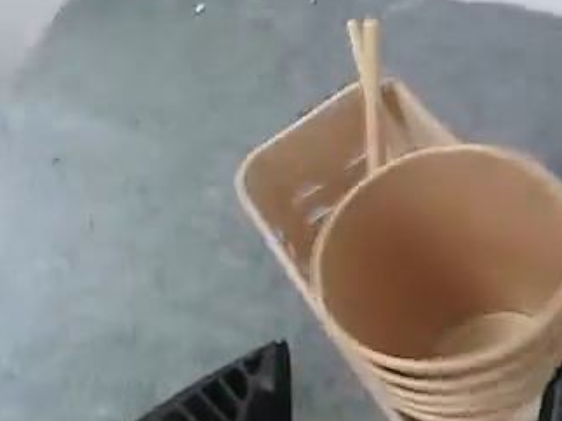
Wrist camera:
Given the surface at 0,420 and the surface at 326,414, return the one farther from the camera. The surface at 0,420
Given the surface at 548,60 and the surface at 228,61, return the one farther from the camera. The surface at 228,61
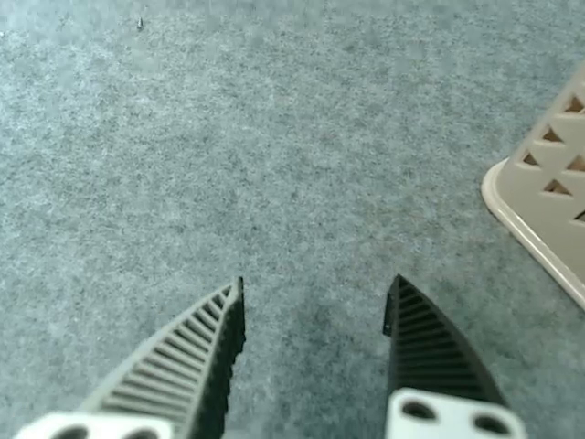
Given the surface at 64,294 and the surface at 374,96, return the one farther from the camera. The surface at 374,96
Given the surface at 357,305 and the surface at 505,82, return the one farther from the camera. The surface at 505,82
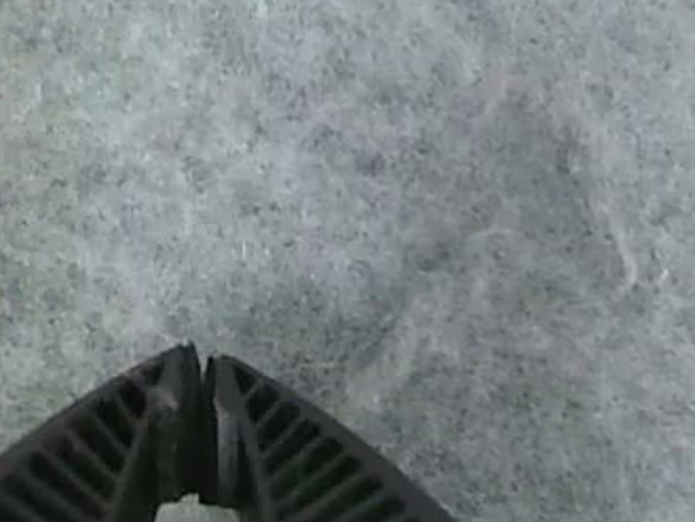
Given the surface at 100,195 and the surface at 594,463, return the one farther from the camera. The surface at 594,463
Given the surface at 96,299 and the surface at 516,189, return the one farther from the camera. The surface at 516,189
